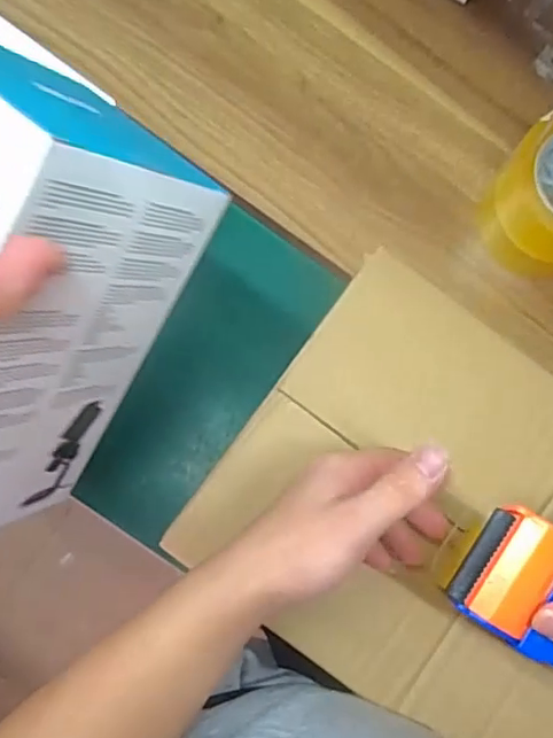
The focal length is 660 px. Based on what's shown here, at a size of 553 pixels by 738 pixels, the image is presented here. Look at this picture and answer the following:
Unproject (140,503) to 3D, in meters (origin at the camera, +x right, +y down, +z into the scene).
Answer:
(-0.124, 0.126, 0.608)

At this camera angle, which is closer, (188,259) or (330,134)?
(188,259)

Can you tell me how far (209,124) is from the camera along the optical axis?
2.081 feet

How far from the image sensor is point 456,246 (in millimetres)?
621

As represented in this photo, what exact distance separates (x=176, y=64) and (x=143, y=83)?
0.034m

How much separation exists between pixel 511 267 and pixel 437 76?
19.5cm

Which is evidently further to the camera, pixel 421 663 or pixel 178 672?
pixel 421 663

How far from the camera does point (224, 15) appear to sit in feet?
2.147

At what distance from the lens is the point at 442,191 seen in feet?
2.063

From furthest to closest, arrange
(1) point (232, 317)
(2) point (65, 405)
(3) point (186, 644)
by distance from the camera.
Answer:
(1) point (232, 317) > (2) point (65, 405) > (3) point (186, 644)

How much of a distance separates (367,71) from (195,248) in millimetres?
355

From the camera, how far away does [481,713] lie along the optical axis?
1.345 ft

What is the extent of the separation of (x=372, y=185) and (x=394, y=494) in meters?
0.391

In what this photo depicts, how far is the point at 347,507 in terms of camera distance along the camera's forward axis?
31.9cm

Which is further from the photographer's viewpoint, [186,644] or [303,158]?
[303,158]

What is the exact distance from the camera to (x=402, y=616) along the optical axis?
16.36 inches

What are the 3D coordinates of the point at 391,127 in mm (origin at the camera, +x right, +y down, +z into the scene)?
(108, -218, 641)

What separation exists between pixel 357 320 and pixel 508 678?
0.849 ft

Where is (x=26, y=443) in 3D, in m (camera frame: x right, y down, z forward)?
(-0.134, 0.042, 0.365)

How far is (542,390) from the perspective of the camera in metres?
0.451

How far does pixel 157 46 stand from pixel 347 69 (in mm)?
171

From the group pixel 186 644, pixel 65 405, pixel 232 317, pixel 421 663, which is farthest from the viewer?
pixel 232 317

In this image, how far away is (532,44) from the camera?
662 millimetres
